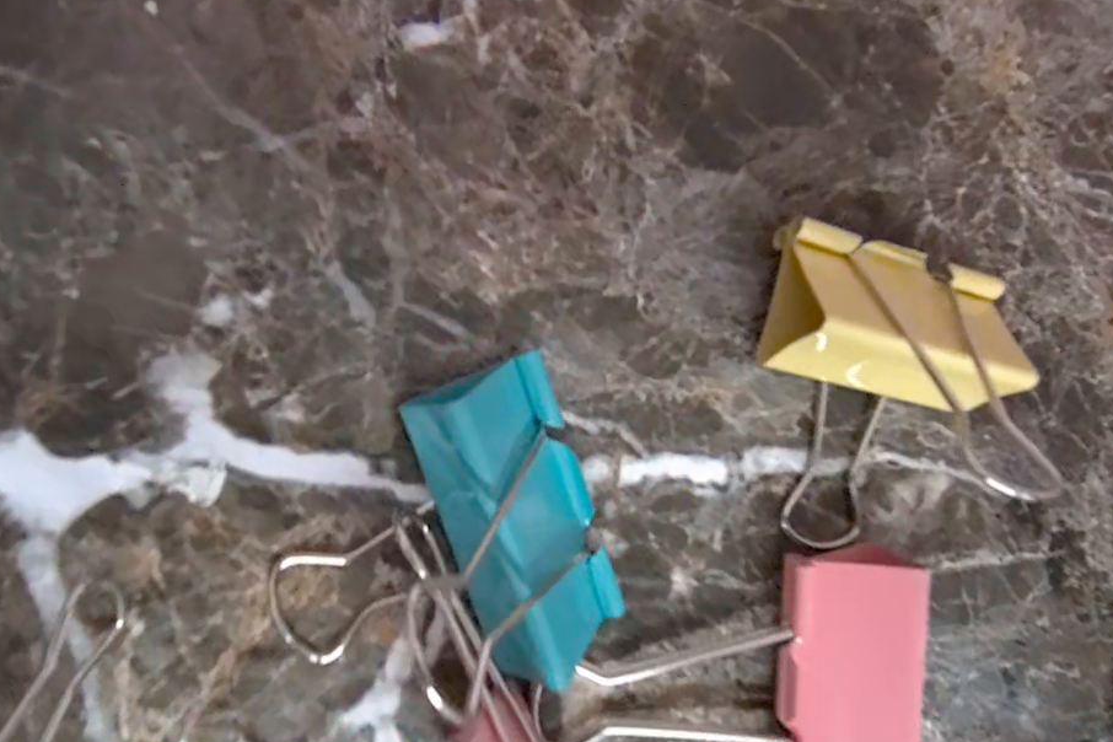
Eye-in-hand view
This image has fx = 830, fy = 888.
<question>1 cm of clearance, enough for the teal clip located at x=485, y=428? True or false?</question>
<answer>false</answer>
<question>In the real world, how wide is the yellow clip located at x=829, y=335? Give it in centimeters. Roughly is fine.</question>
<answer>The yellow clip located at x=829, y=335: about 3 cm.</answer>
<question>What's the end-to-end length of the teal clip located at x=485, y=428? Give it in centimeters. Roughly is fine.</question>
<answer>around 5 cm</answer>
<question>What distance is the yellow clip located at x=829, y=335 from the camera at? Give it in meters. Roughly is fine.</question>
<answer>I'd say 0.15 m.</answer>
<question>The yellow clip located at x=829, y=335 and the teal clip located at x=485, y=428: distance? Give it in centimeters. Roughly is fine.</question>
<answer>The distance is about 6 cm.</answer>
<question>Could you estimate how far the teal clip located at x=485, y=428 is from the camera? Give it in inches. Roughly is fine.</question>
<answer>Roughly 6 in from the viewpoint.</answer>
